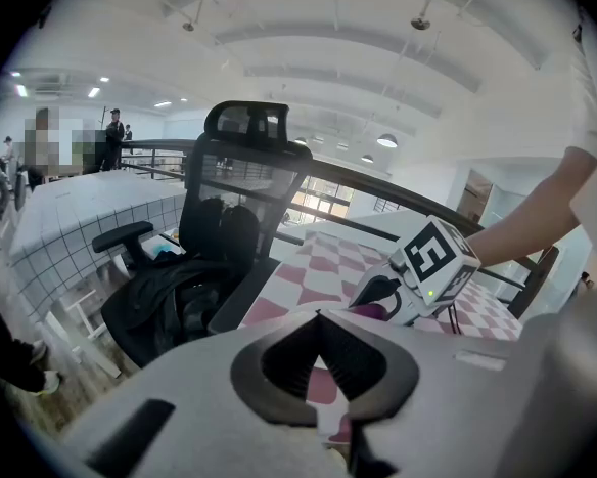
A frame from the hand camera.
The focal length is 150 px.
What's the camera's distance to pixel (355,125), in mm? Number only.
4109
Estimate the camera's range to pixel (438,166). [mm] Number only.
2669
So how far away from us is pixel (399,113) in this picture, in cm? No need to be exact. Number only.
292
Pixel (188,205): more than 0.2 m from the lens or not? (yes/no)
Yes
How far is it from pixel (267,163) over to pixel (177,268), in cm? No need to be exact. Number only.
46
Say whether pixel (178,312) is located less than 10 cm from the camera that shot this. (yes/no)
No
